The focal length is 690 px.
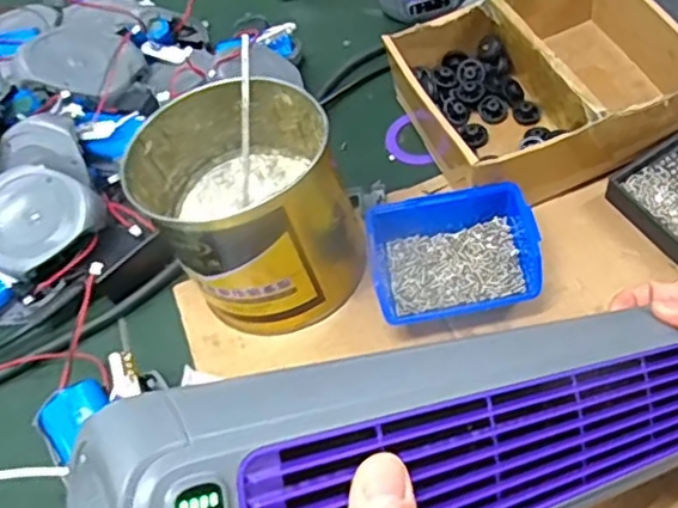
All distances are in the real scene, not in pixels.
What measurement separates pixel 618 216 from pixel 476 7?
0.207 m

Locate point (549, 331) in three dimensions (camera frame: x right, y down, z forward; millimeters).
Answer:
(96, 35, 301)

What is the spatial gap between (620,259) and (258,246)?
0.818ft

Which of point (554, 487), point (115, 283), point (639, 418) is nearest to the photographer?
point (554, 487)

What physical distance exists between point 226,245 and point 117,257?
0.119 metres

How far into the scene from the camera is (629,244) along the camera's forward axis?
0.471 m

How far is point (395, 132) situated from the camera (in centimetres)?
57.7

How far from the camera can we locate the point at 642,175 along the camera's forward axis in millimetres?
481

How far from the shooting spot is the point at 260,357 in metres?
0.484

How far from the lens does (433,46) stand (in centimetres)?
56.3

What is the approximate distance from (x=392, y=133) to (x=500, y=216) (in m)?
0.140

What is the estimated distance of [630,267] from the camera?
460 mm

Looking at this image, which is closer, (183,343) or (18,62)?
(183,343)

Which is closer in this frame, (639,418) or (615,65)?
(639,418)

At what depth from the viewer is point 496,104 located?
0.552 m

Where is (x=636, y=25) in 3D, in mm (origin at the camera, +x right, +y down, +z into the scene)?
(246, -190, 527)

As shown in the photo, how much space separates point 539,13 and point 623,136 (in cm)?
15.5

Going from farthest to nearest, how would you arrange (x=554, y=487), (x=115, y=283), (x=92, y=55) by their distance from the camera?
1. (x=92, y=55)
2. (x=115, y=283)
3. (x=554, y=487)

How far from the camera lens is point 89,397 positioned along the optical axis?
18.86 inches

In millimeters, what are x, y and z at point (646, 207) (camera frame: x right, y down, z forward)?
(221, -33, 463)

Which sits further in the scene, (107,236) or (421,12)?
(421,12)

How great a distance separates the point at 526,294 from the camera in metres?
0.441

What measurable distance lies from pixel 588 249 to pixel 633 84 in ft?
0.557
